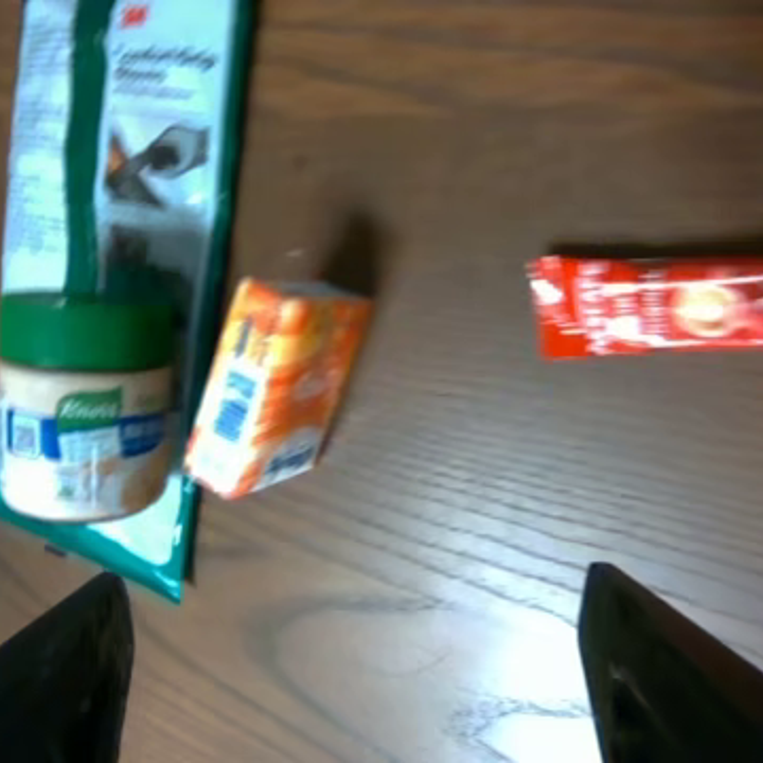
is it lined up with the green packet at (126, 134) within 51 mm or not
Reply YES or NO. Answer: NO.
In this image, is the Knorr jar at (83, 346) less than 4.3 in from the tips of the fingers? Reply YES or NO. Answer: NO.
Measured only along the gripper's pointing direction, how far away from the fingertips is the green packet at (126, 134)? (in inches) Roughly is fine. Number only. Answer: 9
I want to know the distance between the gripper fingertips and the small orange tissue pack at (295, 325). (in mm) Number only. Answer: 137
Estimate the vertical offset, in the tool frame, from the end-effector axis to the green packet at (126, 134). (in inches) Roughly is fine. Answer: 2 up
